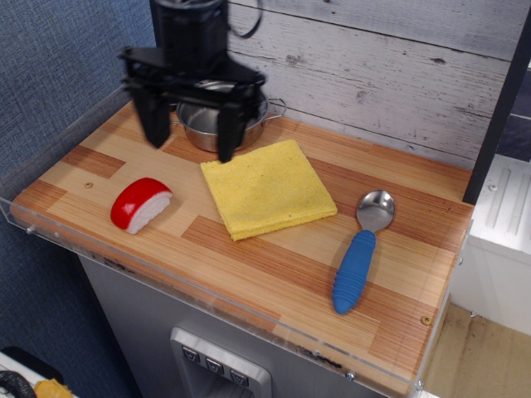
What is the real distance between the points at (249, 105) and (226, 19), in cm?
5.9
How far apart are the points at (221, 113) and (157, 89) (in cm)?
5.0
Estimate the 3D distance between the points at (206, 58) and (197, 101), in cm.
3.3
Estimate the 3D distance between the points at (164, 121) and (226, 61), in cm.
7.0
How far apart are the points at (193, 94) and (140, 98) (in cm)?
3.6
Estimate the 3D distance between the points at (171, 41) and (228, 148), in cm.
7.8
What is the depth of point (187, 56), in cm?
30.8
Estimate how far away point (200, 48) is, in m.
0.30
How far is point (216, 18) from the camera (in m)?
0.31
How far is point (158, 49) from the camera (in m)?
0.34
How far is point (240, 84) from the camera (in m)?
0.31
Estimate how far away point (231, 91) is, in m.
0.32
